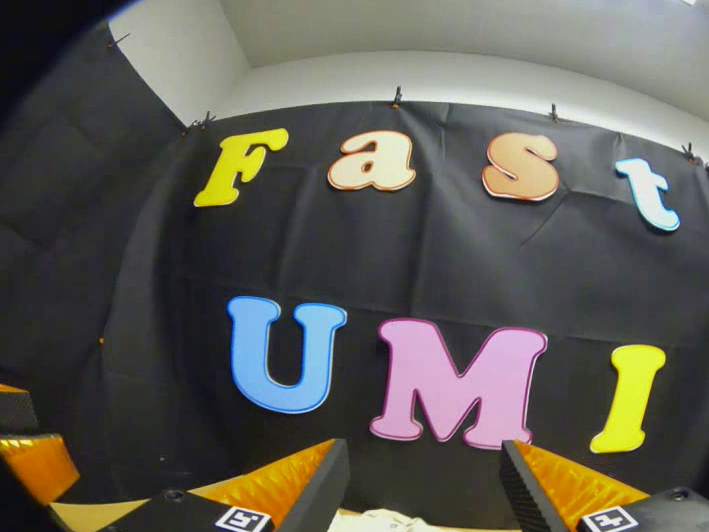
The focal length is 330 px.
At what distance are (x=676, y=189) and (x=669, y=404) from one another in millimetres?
729

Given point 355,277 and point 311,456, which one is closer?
point 311,456

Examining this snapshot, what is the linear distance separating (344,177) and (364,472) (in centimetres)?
85.4

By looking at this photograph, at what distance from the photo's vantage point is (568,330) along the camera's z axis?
539 millimetres

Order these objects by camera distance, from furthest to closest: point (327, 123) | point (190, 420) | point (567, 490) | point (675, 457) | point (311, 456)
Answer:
1. point (327, 123)
2. point (190, 420)
3. point (675, 457)
4. point (311, 456)
5. point (567, 490)

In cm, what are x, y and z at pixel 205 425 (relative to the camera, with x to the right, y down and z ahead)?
(-46.2, 48.5, 74.5)

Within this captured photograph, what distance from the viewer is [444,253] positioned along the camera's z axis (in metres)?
0.685

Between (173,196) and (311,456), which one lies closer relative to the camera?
(311,456)

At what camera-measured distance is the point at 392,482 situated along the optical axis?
22.54 inches

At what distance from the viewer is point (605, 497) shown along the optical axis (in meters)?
0.050

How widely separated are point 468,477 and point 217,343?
709mm

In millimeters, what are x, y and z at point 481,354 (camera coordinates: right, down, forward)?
(249, 199, 577)

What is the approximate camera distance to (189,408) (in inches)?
29.34

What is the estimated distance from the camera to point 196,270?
2.762 feet

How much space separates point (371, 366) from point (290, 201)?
526 millimetres

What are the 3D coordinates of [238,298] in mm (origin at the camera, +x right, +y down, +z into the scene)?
(-300, 84, 779)

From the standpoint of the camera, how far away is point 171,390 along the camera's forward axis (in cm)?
73.2

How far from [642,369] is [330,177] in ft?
3.162

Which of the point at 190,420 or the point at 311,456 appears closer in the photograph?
the point at 311,456

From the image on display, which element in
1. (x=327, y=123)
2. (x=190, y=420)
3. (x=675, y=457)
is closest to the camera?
(x=675, y=457)

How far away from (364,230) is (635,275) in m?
0.670

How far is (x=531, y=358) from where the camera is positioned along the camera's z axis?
54.2 centimetres

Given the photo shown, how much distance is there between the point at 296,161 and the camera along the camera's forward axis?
2.949 feet
